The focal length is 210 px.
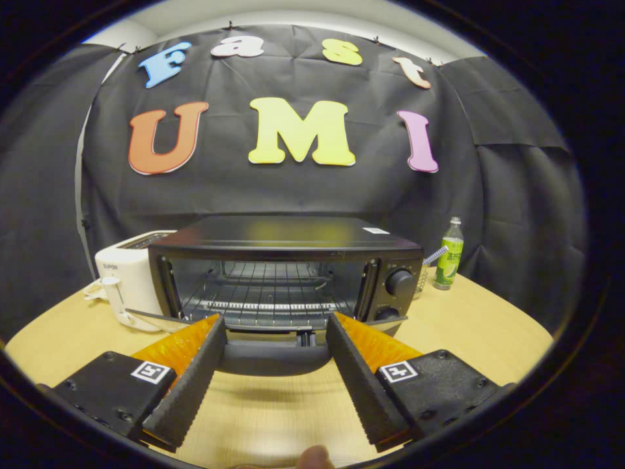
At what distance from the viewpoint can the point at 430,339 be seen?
28.4cm

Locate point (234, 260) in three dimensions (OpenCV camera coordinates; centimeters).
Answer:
(-8.3, 3.2, 21.0)

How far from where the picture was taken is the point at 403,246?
23.8 cm

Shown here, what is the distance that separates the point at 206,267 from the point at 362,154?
0.631 m

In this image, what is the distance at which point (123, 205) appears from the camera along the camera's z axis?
19.27 inches

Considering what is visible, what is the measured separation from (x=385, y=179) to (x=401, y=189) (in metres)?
0.076

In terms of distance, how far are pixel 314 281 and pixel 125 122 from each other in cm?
91.8

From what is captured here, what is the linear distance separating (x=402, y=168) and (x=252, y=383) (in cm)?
80.8

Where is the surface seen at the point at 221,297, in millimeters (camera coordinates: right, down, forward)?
(-157, 129, 330)

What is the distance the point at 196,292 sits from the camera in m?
0.297

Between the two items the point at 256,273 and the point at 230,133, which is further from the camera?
the point at 230,133

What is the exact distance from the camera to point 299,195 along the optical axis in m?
0.633

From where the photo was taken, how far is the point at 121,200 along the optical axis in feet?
1.588

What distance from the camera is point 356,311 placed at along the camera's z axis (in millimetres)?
256

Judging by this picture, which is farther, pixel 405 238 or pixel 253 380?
pixel 405 238

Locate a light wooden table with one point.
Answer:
(481, 326)

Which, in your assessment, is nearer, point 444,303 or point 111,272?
point 111,272

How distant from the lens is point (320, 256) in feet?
0.732
